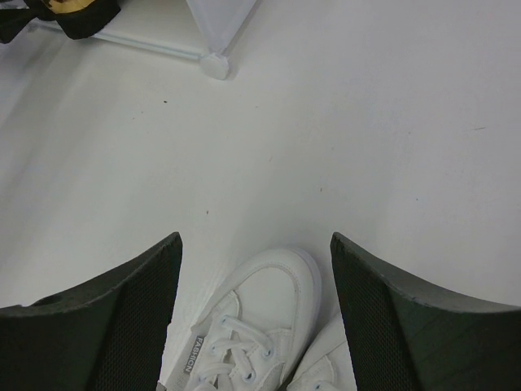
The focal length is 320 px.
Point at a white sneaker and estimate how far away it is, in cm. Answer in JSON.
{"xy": [248, 341], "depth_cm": 22.2}
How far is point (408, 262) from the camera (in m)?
0.275
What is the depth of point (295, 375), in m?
0.230
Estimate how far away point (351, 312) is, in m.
0.117
